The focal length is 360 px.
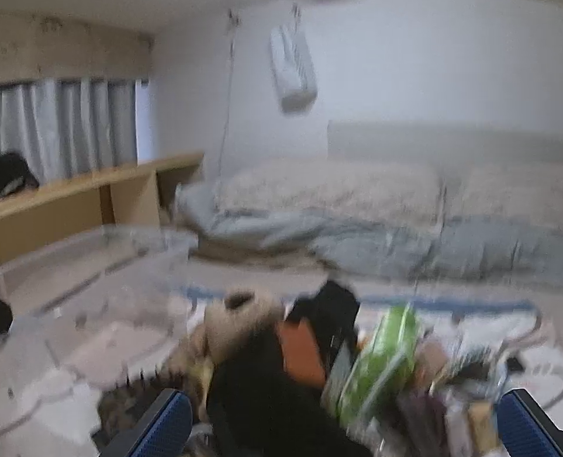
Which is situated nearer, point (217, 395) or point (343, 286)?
point (217, 395)

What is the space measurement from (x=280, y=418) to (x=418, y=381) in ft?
0.63

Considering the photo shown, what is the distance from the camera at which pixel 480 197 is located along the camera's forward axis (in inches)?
34.99

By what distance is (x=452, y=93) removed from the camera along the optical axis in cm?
118.4

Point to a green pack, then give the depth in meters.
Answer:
(379,354), 0.350 meters

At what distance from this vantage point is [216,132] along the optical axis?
60.40 inches

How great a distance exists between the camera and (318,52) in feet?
4.31

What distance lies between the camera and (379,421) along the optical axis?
10.96 inches

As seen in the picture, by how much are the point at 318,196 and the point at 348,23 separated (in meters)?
0.77

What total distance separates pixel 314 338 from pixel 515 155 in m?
1.16

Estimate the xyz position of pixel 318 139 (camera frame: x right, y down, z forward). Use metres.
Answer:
(0.138, -0.355, 1.398)

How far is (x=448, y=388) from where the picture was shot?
382mm

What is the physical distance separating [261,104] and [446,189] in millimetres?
816

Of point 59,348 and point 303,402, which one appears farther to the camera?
point 59,348

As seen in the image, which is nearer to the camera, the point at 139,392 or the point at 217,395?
the point at 217,395

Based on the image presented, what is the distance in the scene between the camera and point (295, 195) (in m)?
1.05

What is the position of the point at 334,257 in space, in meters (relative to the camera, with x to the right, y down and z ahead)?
(0.139, 0.076, 0.944)

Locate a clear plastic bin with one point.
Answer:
(110, 284)

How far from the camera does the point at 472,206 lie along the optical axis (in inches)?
34.85
